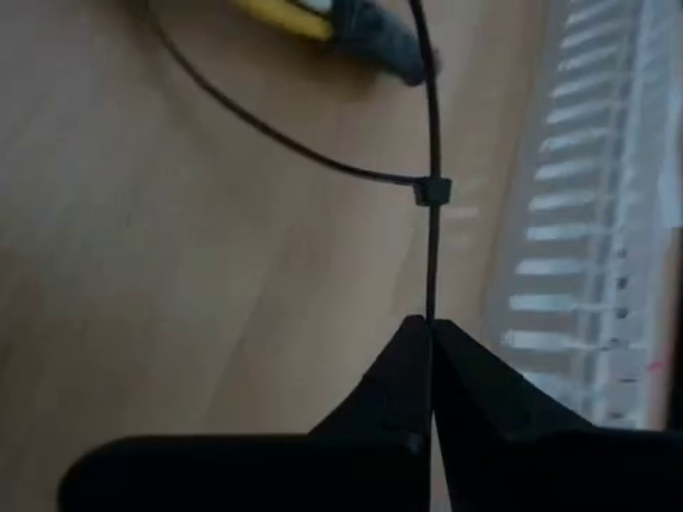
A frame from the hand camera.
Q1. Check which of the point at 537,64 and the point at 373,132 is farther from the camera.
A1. The point at 537,64

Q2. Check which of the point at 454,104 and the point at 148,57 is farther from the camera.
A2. The point at 454,104

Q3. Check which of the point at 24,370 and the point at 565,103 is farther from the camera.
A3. The point at 565,103

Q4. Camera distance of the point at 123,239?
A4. 97 mm

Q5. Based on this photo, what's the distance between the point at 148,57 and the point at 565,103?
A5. 179 mm

